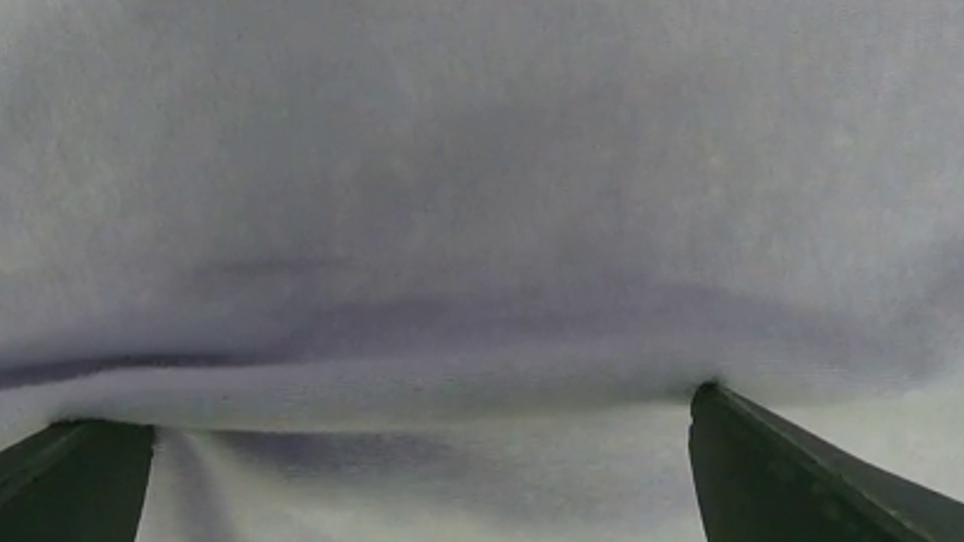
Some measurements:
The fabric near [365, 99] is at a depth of 132 mm.
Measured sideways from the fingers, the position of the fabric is 7 mm to the left.
